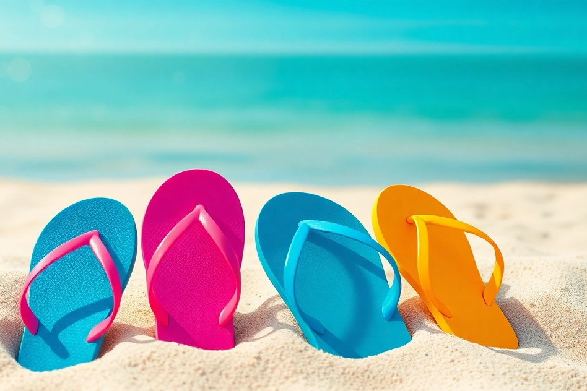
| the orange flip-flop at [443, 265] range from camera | 78.7 cm |
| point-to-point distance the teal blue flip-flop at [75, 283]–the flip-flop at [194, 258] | 11.8 cm |
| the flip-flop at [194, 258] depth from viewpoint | 75.7 cm |
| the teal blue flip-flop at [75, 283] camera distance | 74.9 cm |
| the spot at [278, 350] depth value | 65.1 cm |
